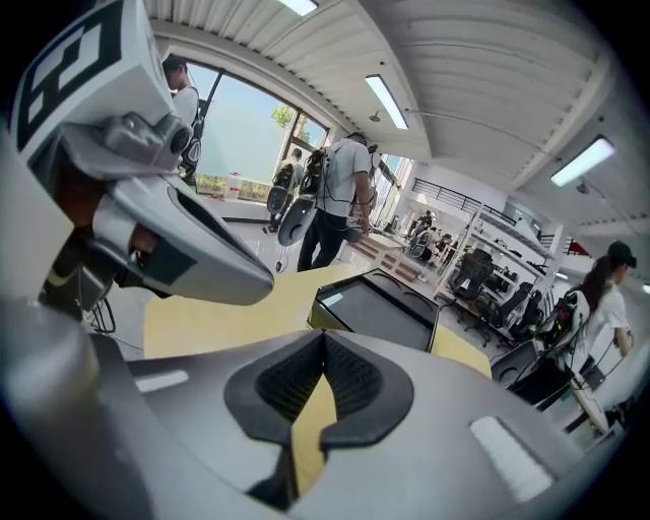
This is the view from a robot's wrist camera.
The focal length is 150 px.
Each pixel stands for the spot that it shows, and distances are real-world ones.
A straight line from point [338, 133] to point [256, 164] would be 8.21m long.
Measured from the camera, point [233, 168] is 9.72m away.
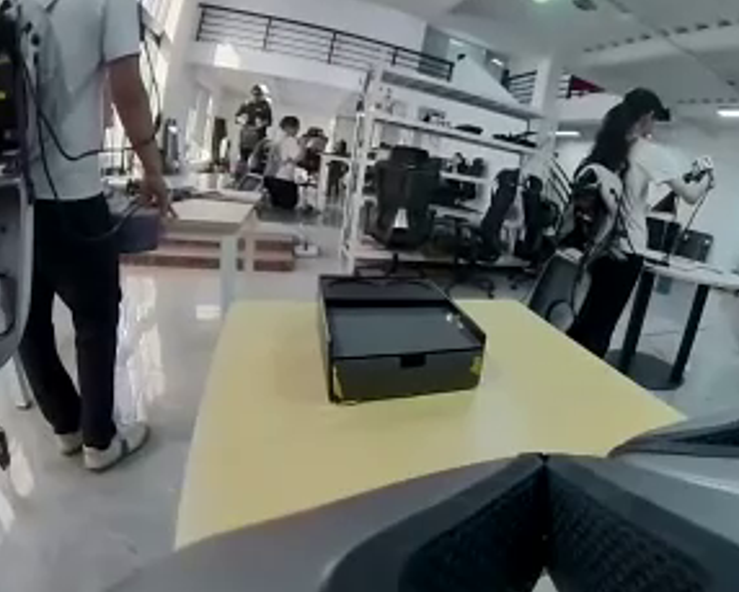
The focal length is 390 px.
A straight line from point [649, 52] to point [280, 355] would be 18.31m long.
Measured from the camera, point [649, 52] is 11.72m away.
